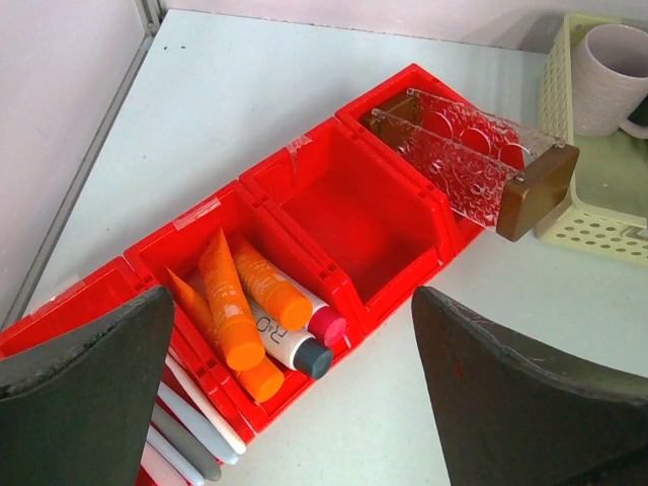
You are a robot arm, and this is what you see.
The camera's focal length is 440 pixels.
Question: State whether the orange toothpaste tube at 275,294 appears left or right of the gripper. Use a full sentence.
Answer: With respect to the fingers, the orange toothpaste tube at 275,294 is located on the left.

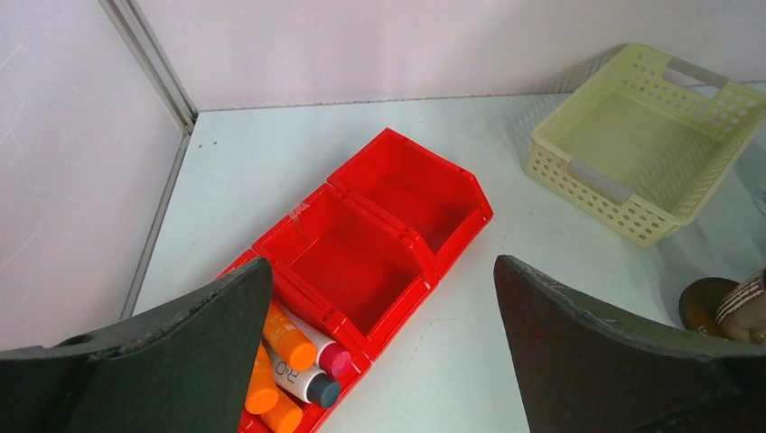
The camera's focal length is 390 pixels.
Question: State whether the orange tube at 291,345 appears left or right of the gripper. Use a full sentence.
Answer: With respect to the fingers, the orange tube at 291,345 is located on the left.

